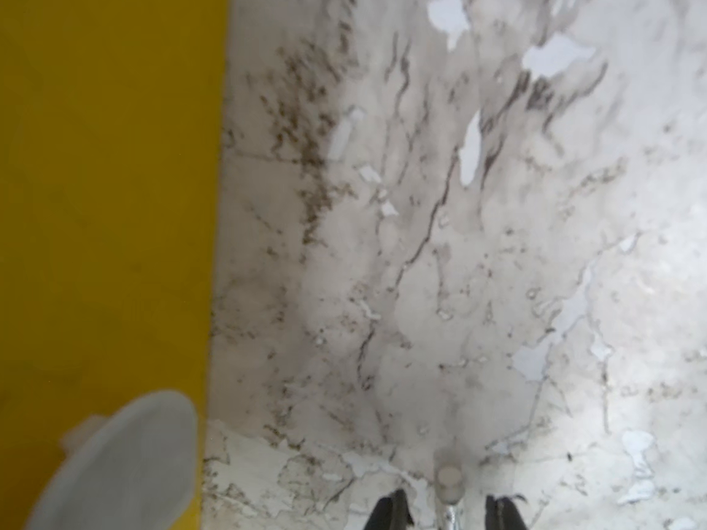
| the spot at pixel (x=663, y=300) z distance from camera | 74 mm. |
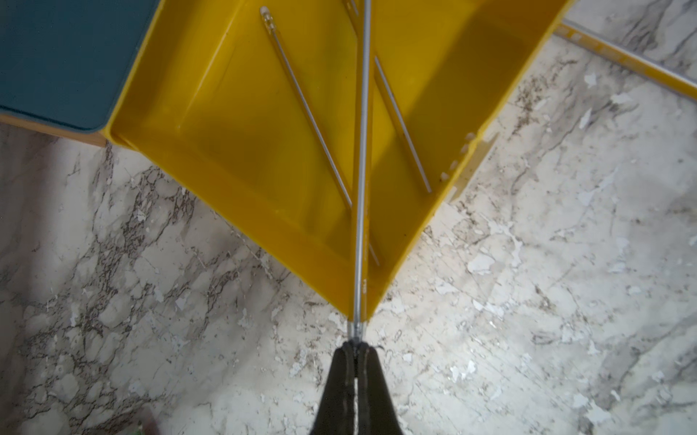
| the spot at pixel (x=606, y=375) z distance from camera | 149 mm. |
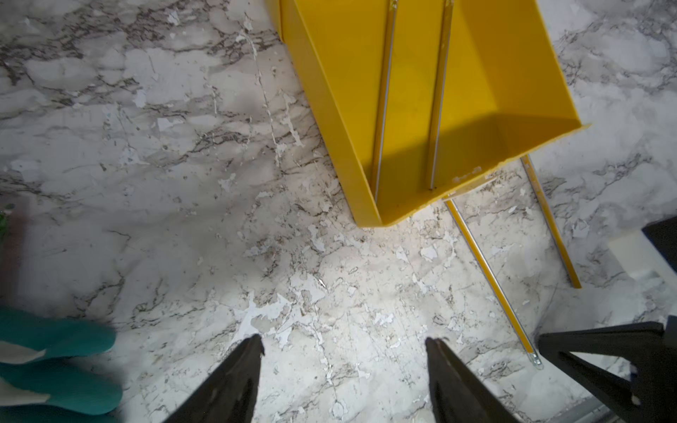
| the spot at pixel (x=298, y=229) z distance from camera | 194 mm. |
